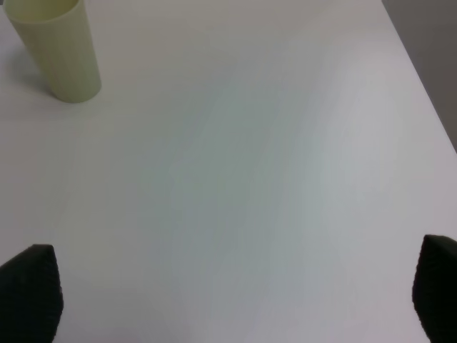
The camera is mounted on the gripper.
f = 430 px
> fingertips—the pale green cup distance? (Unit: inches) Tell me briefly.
Something like 12.0 in.
